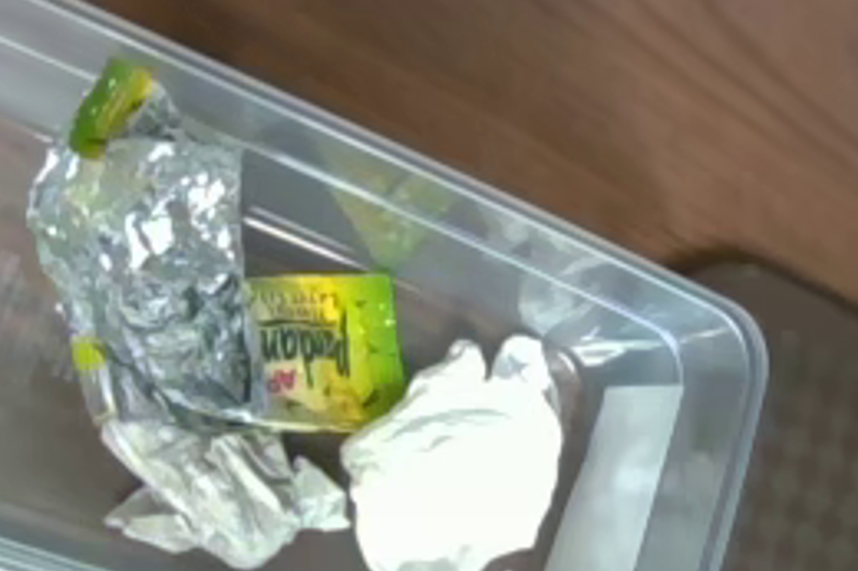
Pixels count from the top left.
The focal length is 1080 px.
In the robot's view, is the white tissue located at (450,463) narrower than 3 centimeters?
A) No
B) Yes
A
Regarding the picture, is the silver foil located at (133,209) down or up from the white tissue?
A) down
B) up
B
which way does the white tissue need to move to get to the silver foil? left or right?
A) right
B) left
B
